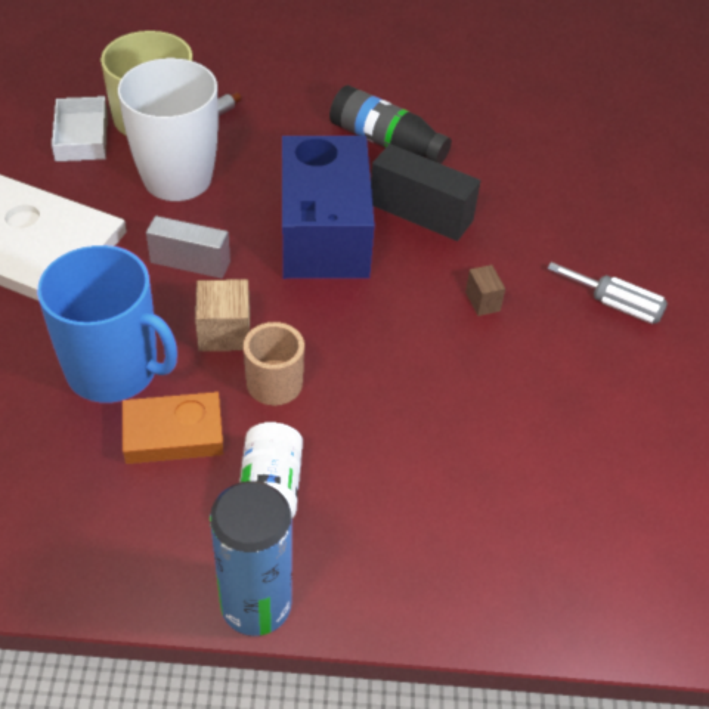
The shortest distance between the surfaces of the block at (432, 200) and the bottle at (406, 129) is 4 centimetres.
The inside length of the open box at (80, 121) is 8 centimetres.
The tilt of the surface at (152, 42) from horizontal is 89°.
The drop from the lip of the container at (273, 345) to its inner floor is 4 centimetres.
